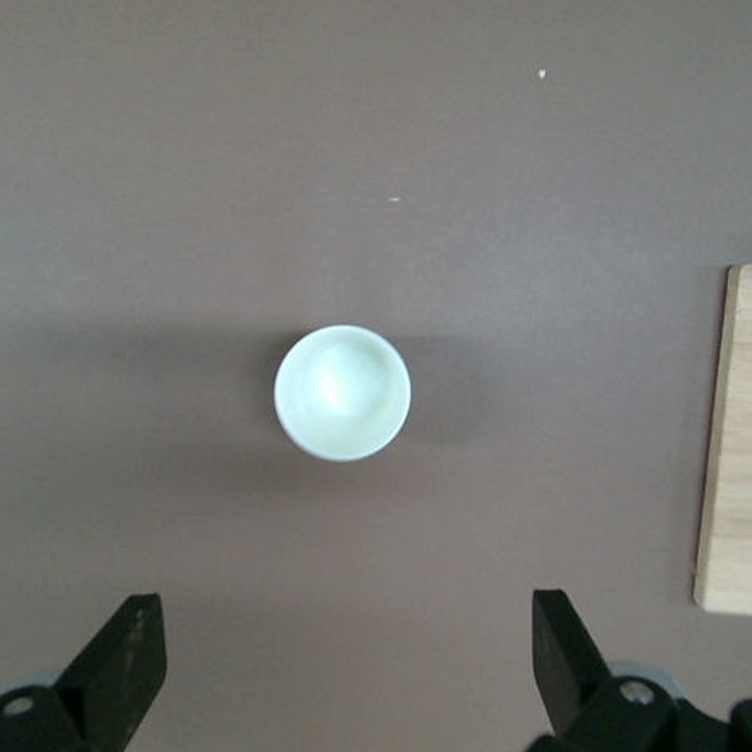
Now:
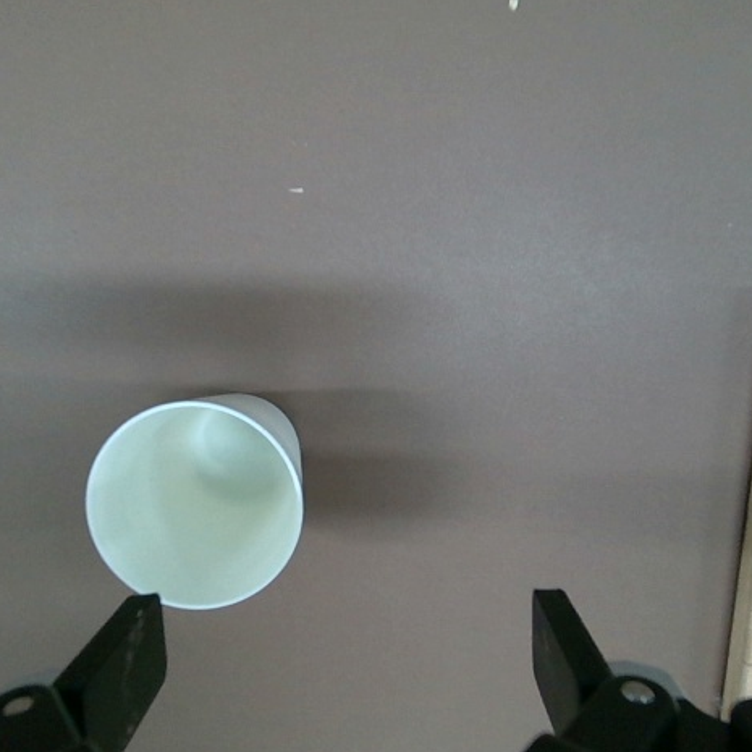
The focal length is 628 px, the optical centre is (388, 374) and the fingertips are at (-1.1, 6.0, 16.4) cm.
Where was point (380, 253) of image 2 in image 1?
[450, 242]
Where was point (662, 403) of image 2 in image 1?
[648, 346]
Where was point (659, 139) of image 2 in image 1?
[644, 163]
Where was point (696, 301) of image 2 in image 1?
[671, 275]
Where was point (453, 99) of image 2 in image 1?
[500, 138]
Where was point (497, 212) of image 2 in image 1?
[531, 214]
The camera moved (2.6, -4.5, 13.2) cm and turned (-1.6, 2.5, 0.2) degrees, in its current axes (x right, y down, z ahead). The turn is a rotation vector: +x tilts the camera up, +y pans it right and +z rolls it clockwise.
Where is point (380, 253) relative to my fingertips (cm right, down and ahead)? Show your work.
In image 1: (450, 242)
Lens distortion: small
Without the rotation = (450, 242) rotated by (1.6, -2.5, -0.2) degrees = (422, 224)
Disparity in x = 422 - 380 = 42 px
Pixels from centre = 422 - 388 = 34 px
Depth = (focal length * move right - pixels from centre * move ahead) / disparity = (628 * 2.6 - 34 * 13.2) / 42 = (1632.8 - 448.8) / 42 = 1184 / 42 = 28.2 cm
Right of the camera = (x - centre x) * depth / focal length = (380 - 388) * 28.2 / 628 = -0.4 cm
Down from the camera = (y - centre y) * depth / focal length = (253 - 374) * 28.2 / 628 = -5.4 cm
From the fingertips = (right, down, depth) - fingertips = (-0.4, -5.4, 28.2) - (-1.1, 6.0, 16.4) = (0.7, -11.4, 11.8) cm
Between the fingers? no
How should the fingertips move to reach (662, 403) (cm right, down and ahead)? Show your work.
In image 1: (648, 346)
Lens distortion: small
Without the rotation = (648, 346) rotated by (1.6, -2.5, -0.2) degrees = (617, 328)
Disparity in y = 328 - 403 = -75 px
Pixels from centre = 328 - 374 = -46 px
Depth = (focal length * move down - pixels from centre * move ahead) / disparity = (628 * (-4.5) - (-46) * 13.2) / (-75) = (-2826 - (-607.2)) / (-75) = -2218.8 / (-75) = 29.6 cm
Right of the camera = (x - centre x) * depth / focal length = (662 - 388) * 29.6 / 628 = 12.9 cm
Down from the camera = (y - centre y) * depth / focal length = (403 - 374) * 29.6 / 628 = 1.4 cm
From the fingertips = (right, down, depth) - fingertips = (12.9, 1.4, 29.6) - (-1.1, 6.0, 16.4) = (14.0, -4.6, 13.2) cm
Between the fingers? no
